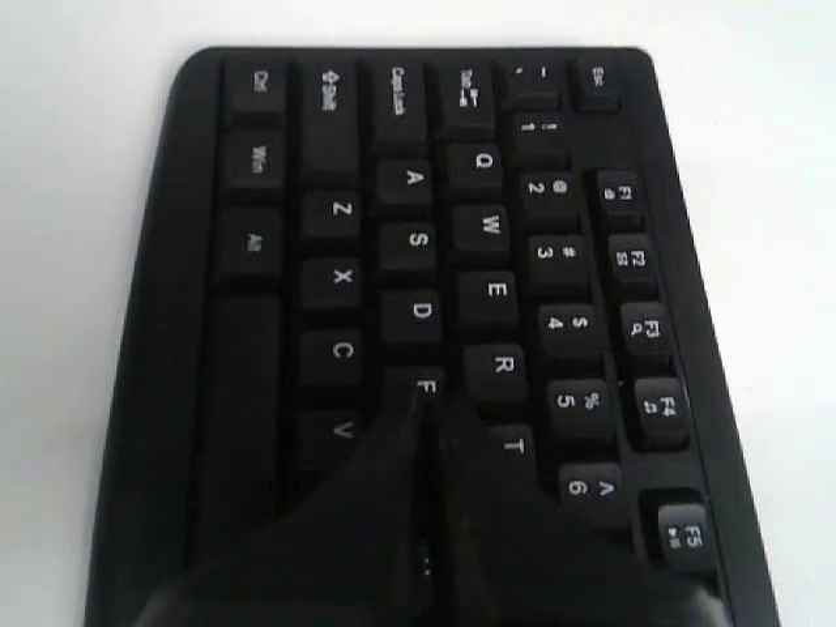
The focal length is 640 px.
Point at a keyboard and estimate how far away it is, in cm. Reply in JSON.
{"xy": [261, 274], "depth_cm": 15.4}
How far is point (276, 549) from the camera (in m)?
0.064
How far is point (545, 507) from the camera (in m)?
0.075
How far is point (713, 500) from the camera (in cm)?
14.5
